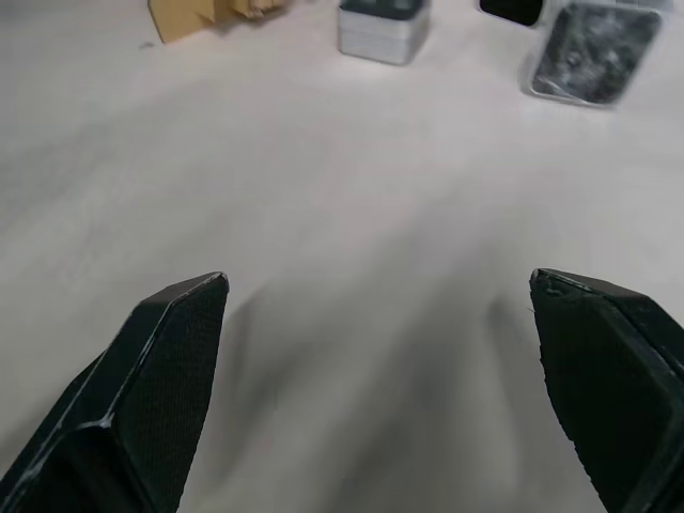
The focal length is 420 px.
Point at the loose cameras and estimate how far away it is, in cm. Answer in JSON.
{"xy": [384, 28], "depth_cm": 21.5}
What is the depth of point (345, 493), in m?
0.098
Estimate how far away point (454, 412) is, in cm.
10.9
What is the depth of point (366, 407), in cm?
11.1
